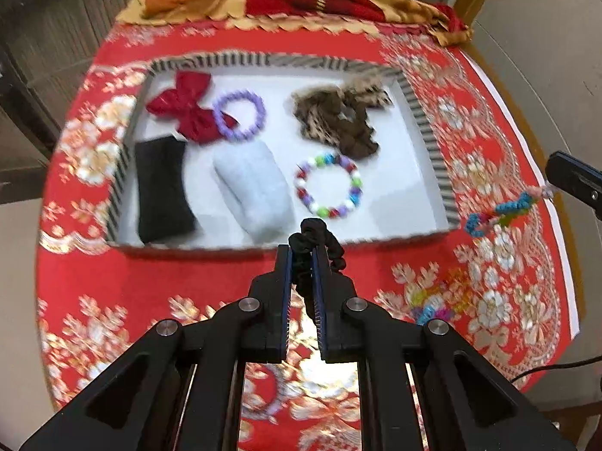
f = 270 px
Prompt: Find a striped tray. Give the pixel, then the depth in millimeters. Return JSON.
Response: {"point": [260, 62], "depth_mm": 296}

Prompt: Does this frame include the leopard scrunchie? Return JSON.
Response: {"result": true}

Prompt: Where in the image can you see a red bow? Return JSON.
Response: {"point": [185, 103]}

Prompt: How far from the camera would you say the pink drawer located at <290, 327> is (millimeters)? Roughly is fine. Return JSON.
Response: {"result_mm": null}

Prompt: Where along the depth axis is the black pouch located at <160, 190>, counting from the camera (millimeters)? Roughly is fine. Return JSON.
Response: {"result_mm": 203}

